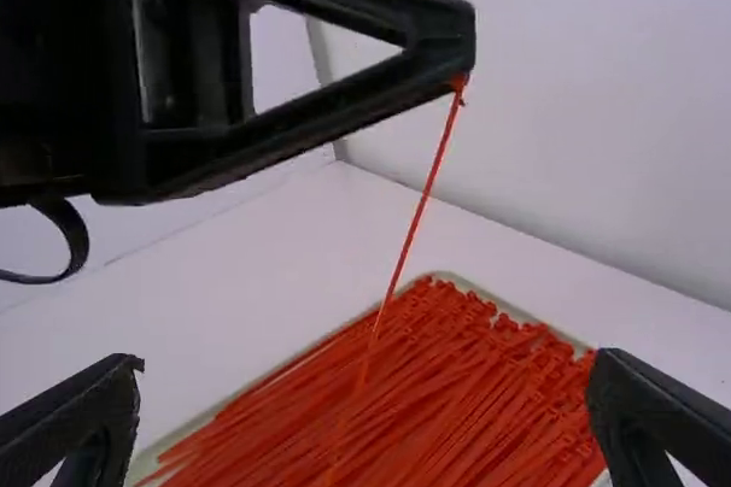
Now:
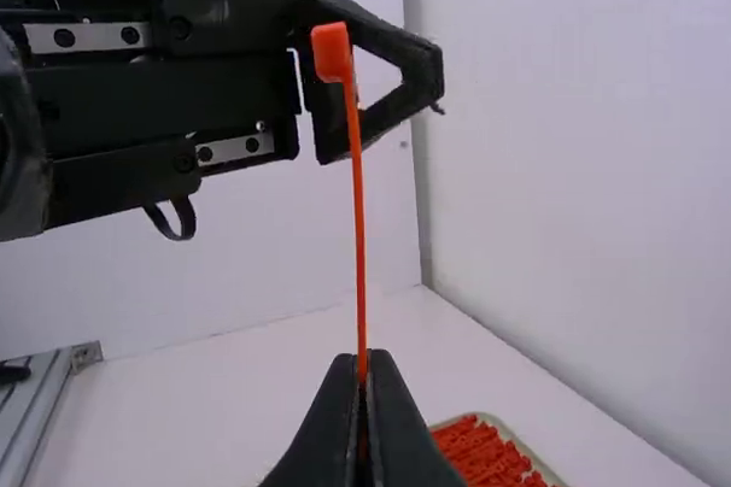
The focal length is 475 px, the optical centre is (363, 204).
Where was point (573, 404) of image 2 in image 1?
[519, 242]
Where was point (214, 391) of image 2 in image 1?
[128, 321]
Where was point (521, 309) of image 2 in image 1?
[450, 161]
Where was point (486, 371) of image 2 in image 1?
[427, 231]
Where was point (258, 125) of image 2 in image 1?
moved
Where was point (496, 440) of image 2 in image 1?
[456, 294]
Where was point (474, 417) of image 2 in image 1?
[429, 278]
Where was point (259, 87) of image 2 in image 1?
moved
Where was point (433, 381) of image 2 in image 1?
[375, 253]
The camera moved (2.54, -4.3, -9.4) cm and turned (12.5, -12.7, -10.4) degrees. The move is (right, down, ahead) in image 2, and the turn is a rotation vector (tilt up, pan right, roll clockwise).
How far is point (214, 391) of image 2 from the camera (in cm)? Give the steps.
Match in image 1: (128, 321)
Lens distortion: small
Corrected for the turn = (128, 321) rotated by (-12.5, 12.7, 10.4) degrees = (211, 387)
Shift in y = 387 - 391 = -4 px, too small to triangulate
Depth by eye ≈ 69.4 cm
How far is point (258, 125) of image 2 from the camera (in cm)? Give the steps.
Match in image 1: it moved, so can't triangulate
Depth by eye ≈ 19.8 cm
